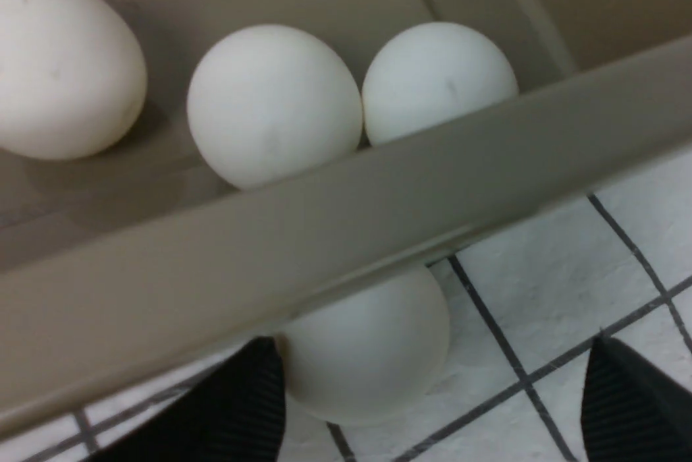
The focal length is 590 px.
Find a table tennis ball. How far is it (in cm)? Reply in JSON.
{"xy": [273, 95], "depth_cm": 12.5}
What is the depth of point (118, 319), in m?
0.057
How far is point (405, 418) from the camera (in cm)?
14.7
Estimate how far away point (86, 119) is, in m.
0.130
